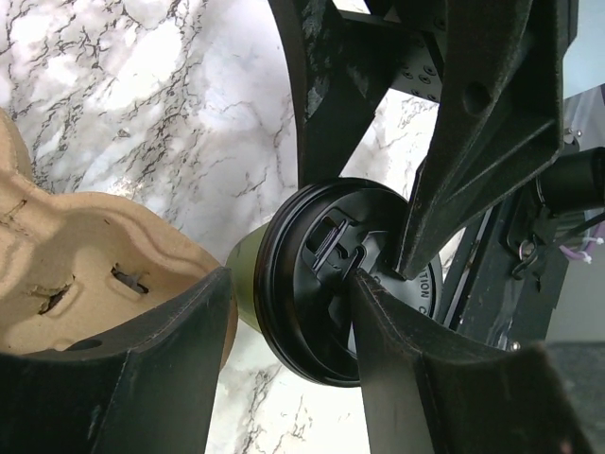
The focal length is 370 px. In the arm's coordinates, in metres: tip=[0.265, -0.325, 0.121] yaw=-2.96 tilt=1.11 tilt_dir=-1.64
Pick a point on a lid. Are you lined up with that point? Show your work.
Lid: pixel (317, 284)
Spot straight below the gripper: (289, 278)
Error right in the picture ≈ 0.006 m
Error up in the picture ≈ -0.002 m
Picture right, in the arm's axes = (cos(yaw), sin(yaw)) = (cos(-2.96), sin(-2.96)) = (-0.984, -0.181)
Picture up, in the arm's axes = (-sin(yaw), cos(yaw)) = (0.181, -0.984)
Move = error right × picture right + error up × picture up = 0.006 × (-0.984, -0.181) + (-0.002) × (0.181, -0.984) = (-0.006, 0.001) m
Goal = tip + move = (0.265, -0.325) + (-0.006, 0.001) = (0.259, -0.324) m
Distance to move = √((-0.006)² + 0.001²) = 0.006 m
Lined up (within 0.02 m)? 0.006 < 0.02, so yes
